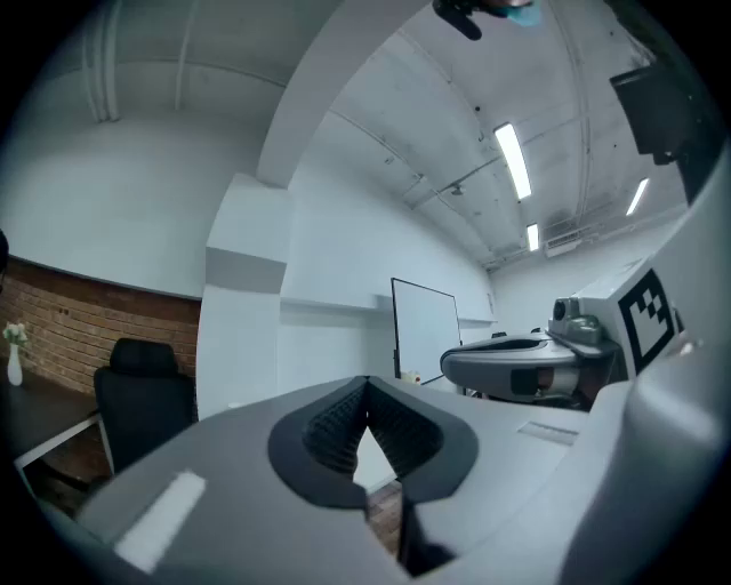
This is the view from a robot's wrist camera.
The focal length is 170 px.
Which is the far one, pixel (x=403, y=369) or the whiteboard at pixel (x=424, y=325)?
The whiteboard at pixel (x=424, y=325).
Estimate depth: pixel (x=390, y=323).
Roughly 1.65 m.
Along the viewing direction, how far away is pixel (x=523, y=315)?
Roughly 3.62 m.
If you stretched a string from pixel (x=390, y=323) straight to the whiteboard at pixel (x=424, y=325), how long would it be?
Roughly 0.33 m.
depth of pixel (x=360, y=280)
Roughly 1.37 m.
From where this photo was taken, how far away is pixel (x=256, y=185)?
Roughly 0.83 m.
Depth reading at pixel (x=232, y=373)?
Roughly 0.68 m.
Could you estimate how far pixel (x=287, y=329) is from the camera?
Roughly 1.06 m.
